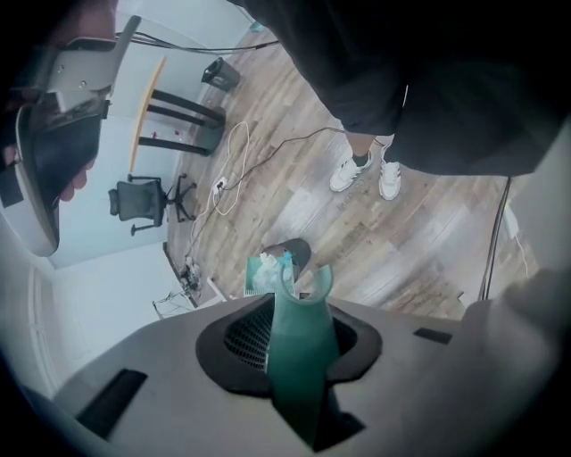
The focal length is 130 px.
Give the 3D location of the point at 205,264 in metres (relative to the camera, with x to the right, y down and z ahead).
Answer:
(-1.019, 0.462, 1.540)

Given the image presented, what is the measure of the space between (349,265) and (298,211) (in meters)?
0.46

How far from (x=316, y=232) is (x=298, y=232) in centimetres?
12.0

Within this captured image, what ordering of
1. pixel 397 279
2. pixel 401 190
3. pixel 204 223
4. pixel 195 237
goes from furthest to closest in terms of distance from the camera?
1. pixel 195 237
2. pixel 204 223
3. pixel 397 279
4. pixel 401 190

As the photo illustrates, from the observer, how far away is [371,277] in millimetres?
697

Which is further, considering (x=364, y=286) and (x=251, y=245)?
(x=251, y=245)

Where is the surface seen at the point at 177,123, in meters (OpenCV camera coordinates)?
(-1.412, -1.378, 1.209)

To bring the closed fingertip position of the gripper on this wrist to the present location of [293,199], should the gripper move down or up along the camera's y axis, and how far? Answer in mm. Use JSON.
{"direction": "up", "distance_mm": 241}

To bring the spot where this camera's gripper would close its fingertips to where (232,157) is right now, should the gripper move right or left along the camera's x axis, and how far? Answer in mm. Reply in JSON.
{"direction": "left", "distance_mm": 474}

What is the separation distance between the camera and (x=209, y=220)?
52.75 inches

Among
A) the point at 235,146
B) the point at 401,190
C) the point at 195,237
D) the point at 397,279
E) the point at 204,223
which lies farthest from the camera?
the point at 195,237

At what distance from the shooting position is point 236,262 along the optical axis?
4.004 ft

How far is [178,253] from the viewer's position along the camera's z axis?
200.7 centimetres

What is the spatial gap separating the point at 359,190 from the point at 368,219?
16.4 cm

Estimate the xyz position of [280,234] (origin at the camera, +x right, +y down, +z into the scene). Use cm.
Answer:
(-3.6, 4.1, 94.2)

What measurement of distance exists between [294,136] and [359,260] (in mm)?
878

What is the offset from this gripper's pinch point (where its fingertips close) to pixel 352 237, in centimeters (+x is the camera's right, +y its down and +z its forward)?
(37.6, 0.1, 61.4)

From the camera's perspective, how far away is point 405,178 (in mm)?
539

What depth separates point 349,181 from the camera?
656mm

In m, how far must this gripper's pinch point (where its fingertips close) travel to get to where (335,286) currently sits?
0.83

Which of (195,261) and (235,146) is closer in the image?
(235,146)

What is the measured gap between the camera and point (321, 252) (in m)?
0.82

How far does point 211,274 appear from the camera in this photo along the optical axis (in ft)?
4.95

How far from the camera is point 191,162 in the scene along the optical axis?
1411mm

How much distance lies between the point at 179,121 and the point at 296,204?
77.03 inches

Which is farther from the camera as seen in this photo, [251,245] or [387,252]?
[251,245]

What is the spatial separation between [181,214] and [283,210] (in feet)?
5.57
